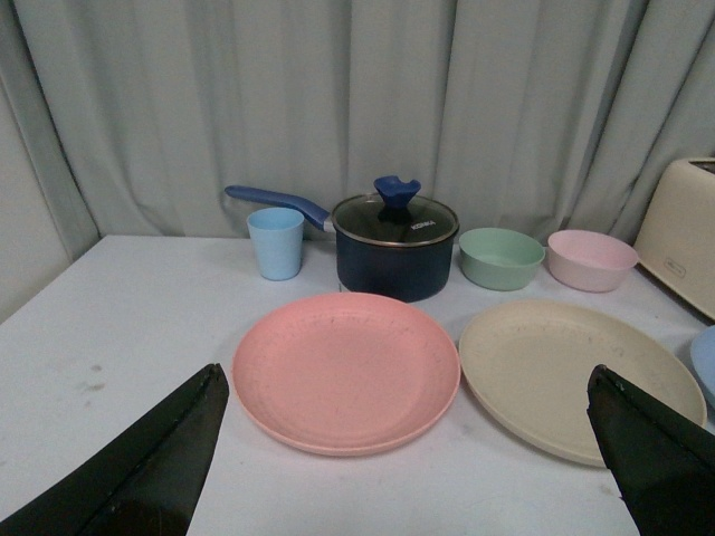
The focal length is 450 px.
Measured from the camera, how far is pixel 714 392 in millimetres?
427

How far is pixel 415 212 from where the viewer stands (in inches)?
23.05

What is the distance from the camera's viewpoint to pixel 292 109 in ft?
1.938

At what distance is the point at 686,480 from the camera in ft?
0.240

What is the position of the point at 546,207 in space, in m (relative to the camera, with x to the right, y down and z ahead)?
(0.293, -0.104, 0.686)

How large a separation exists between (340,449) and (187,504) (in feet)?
0.974

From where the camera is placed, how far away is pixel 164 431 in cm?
7.6

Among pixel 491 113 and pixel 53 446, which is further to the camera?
pixel 491 113

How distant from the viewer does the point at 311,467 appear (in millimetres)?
371

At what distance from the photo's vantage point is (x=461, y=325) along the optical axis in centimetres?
54.5

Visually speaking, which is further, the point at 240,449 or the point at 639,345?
the point at 639,345

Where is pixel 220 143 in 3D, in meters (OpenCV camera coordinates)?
(-0.192, -0.184, 0.625)

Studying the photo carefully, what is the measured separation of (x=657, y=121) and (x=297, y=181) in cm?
50.1

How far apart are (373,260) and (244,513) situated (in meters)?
0.310

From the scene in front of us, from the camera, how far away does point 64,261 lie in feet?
2.124

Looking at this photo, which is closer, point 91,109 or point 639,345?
point 639,345

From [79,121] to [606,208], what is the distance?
765 mm

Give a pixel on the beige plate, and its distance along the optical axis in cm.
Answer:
(574, 375), 46.2 cm

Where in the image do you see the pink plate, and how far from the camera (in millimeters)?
(345,369), 467 millimeters
